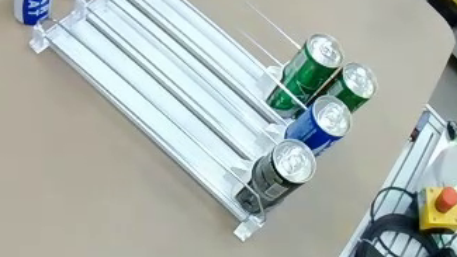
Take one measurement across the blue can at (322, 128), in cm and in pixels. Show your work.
Actual size ≈ 4.7 cm
Edges: (305, 111), (335, 141)
Size in pixels = sqrt((335 - 305)^2 + (141 - 111)^2) = 42 px
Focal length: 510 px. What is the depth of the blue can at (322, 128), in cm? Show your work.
Distance = focal length * actual size / size in pixels = 510 * 4.7 / 42 = 57.1 cm
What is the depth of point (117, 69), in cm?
66.1
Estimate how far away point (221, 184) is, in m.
0.64
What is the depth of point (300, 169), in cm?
53.2
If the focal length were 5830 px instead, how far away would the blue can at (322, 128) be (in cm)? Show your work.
Distance = focal length * actual size / size in pixels = 5830 * 4.7 / 42 = 652.4 cm
